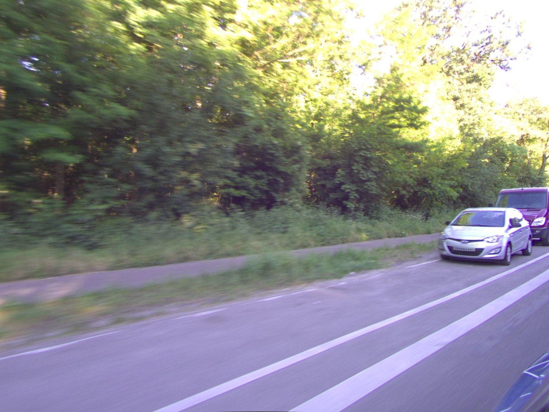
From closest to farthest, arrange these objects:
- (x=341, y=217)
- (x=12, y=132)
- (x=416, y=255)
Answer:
(x=12, y=132)
(x=416, y=255)
(x=341, y=217)

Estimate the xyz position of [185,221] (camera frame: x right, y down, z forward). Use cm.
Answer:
(-262, 45, 989)

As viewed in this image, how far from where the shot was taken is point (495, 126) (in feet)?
114

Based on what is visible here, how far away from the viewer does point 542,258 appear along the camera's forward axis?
1002 cm

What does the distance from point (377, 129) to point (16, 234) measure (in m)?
13.5

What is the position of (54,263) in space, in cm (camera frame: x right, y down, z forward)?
(-467, 118, 705)

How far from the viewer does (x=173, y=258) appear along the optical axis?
8.75 m

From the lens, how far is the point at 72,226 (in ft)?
26.6

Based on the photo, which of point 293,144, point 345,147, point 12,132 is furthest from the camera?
point 345,147

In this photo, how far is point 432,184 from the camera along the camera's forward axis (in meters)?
20.1

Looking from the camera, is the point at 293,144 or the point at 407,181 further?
the point at 407,181

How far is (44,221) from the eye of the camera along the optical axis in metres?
8.13

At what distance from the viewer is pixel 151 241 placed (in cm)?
897

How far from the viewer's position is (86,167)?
9.41 metres

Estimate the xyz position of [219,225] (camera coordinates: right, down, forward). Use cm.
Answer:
(-163, 54, 1008)

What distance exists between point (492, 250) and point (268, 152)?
767 centimetres

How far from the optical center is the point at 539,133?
4353 centimetres

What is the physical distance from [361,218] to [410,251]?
561cm

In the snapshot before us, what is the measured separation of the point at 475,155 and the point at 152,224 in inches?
890

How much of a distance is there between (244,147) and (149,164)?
15.4 feet

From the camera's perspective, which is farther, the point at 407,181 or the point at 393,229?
the point at 407,181

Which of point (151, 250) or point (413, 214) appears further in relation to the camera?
point (413, 214)

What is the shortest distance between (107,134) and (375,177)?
1406 cm
